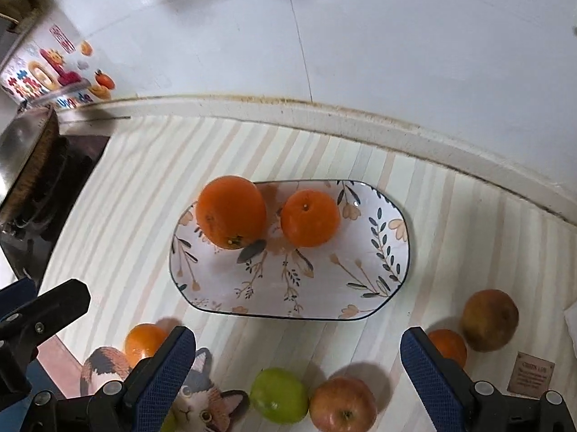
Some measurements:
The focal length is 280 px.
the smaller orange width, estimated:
61 millimetres
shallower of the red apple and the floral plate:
The red apple
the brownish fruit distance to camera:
211 millimetres
